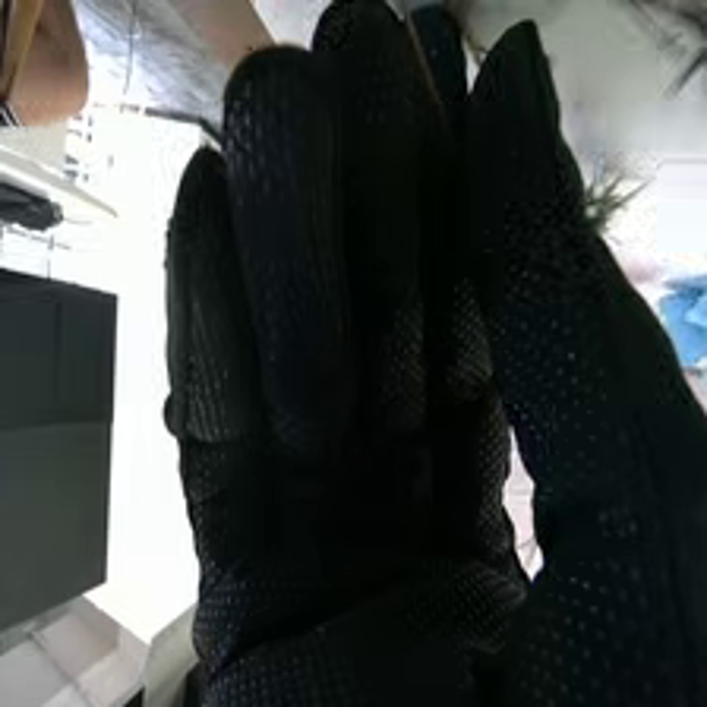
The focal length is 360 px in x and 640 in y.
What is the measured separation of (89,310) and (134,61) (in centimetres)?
190.7

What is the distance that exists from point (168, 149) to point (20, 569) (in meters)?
2.475

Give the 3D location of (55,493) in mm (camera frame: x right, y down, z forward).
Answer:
(-570, 152, 668)

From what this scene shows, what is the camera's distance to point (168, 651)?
2839mm

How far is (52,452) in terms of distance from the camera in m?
0.660

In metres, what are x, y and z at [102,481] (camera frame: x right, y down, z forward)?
(-0.535, 0.154, 0.744)

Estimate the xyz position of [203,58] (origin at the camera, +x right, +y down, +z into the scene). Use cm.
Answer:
(-86.2, -92.6, 199.0)

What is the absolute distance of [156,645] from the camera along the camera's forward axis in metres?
2.736

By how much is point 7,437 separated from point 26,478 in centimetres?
5.2

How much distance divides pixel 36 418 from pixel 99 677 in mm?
2771

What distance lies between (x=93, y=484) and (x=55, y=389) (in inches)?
5.28

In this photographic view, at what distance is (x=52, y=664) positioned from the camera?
2.678 metres

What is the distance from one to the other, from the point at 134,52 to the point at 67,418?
6.237 ft

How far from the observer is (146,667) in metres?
2.675

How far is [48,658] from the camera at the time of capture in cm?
269.7

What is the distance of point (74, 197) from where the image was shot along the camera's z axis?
626 mm

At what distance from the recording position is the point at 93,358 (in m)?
0.714

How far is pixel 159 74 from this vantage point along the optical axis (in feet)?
7.370
